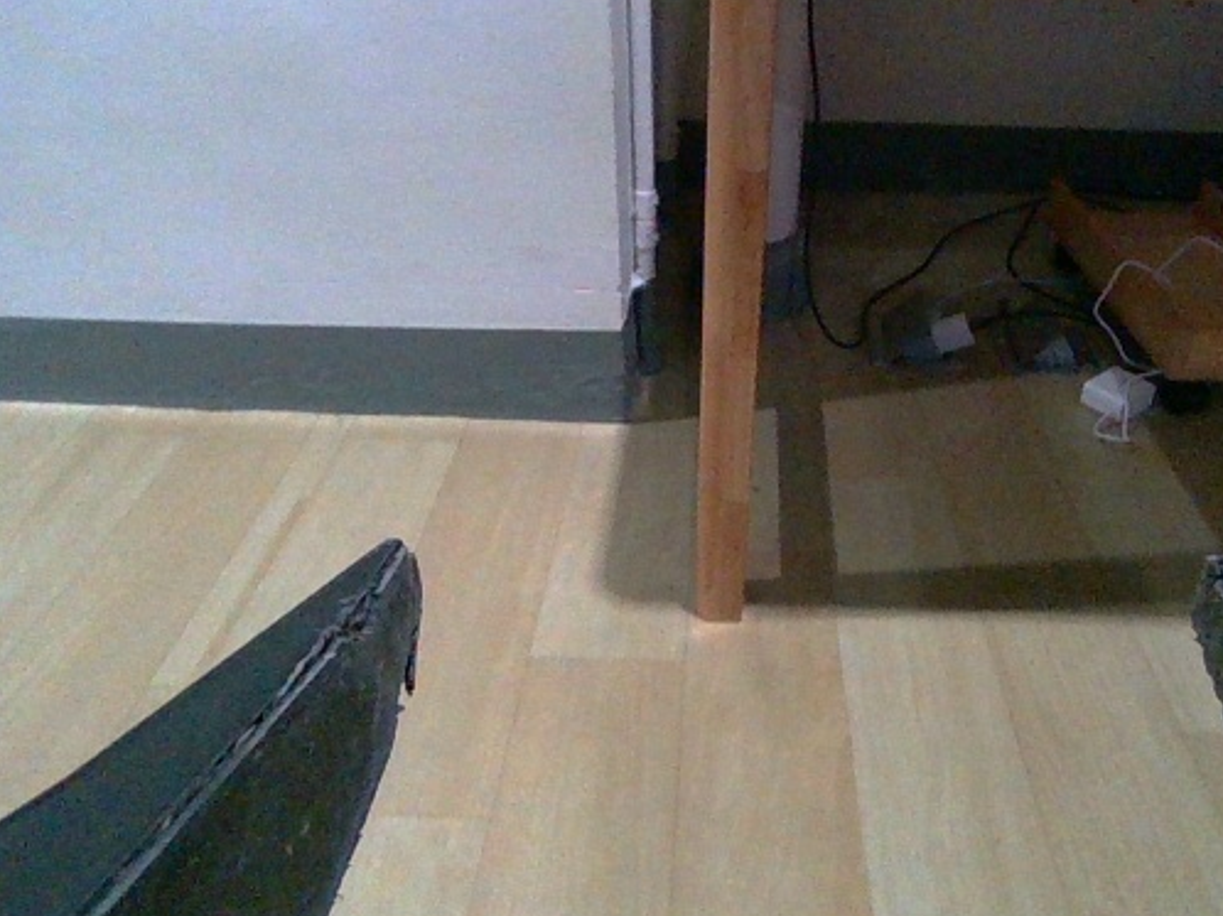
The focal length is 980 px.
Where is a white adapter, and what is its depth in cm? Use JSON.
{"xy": [1116, 391], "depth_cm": 104.9}
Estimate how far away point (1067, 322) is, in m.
1.233
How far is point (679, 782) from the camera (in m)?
0.674
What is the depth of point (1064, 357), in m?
1.142
